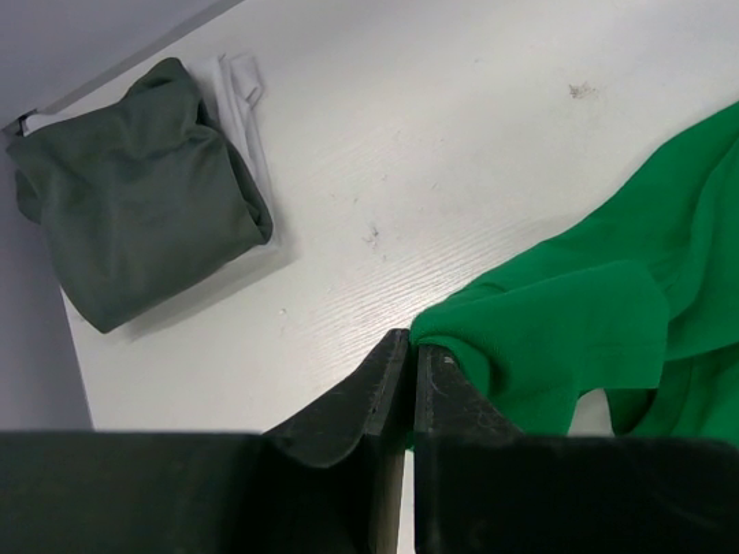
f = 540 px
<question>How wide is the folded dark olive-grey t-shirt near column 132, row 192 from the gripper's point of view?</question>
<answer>15.8 cm</answer>
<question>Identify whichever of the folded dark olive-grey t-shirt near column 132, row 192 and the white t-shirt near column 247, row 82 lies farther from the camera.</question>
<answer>the white t-shirt</answer>
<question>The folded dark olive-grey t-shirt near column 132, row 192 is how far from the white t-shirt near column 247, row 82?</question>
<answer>14.1 cm</answer>
